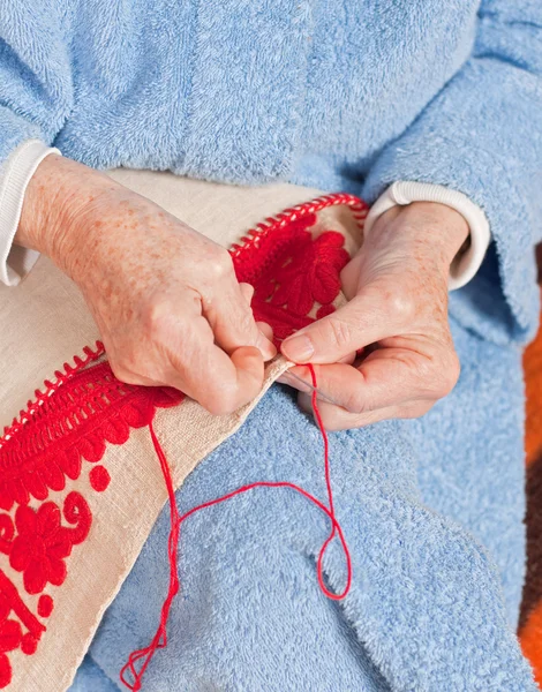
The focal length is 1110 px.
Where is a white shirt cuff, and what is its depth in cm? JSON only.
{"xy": [456, 203], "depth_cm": 61.6}
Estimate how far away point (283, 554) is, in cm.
49.8
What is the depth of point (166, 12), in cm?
58.5
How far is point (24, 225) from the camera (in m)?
0.54
